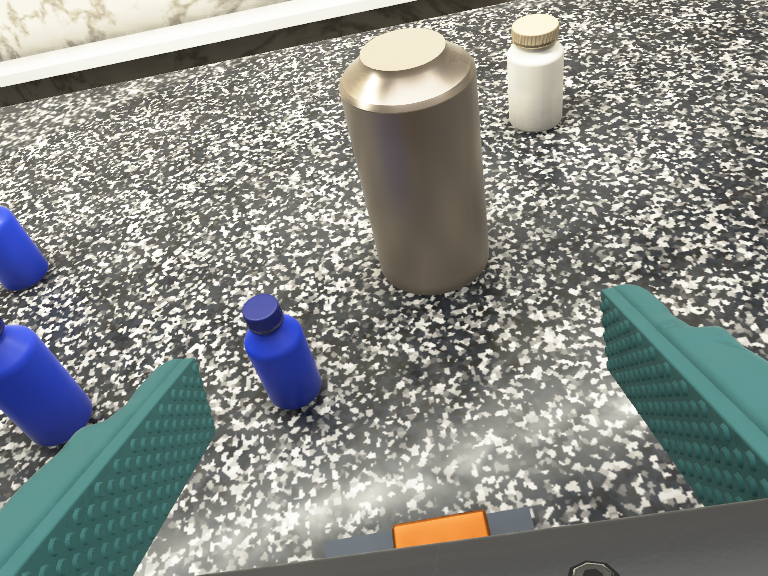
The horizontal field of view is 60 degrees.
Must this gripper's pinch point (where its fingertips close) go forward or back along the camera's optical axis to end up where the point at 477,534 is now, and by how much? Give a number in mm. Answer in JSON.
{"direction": "forward", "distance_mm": 166}

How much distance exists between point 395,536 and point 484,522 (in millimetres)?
48

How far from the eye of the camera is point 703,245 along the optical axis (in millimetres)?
521

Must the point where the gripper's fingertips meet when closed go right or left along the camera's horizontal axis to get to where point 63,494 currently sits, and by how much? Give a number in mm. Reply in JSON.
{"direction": "left", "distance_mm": 63}

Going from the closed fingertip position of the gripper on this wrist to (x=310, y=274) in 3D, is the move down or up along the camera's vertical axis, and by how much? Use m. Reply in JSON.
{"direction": "up", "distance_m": 0.032}

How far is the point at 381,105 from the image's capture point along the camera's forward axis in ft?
1.37

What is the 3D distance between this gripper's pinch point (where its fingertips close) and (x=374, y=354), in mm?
317

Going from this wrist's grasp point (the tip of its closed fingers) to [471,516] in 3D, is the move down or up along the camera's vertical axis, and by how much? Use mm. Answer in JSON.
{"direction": "down", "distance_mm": 101}

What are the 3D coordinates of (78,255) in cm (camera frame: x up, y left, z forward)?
(3.1, 29.4, 64.4)

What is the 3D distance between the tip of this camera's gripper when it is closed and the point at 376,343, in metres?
0.32

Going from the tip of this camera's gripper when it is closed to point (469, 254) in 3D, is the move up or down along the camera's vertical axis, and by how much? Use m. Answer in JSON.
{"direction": "up", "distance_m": 0.047}

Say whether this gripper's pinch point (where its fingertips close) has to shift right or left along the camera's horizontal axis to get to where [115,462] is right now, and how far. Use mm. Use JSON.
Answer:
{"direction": "left", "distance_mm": 59}

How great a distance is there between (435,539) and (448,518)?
0.044ft

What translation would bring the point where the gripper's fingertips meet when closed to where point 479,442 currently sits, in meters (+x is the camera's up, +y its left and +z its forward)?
(-0.079, -0.058, 0.250)

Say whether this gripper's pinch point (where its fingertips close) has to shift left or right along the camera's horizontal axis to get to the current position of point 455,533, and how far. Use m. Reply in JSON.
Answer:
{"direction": "right", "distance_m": 0.033}

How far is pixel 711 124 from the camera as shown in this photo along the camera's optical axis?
0.62 metres

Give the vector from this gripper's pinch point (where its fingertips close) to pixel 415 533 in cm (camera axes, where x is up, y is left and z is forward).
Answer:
(-11.0, -1.2, 17.2)

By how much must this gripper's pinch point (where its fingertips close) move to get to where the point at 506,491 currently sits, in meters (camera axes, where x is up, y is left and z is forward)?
(-0.103, -0.070, 0.224)

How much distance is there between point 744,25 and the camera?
734 mm

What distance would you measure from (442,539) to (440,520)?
1.0cm
